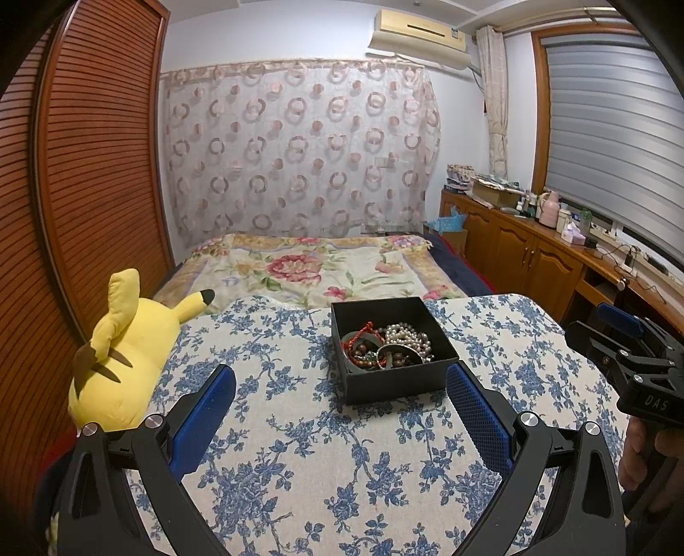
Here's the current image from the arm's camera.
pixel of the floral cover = [316, 270]
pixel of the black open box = [398, 385]
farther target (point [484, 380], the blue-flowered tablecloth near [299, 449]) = Point [484, 380].
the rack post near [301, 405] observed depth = Rack post not found.
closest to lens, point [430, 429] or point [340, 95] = Point [430, 429].
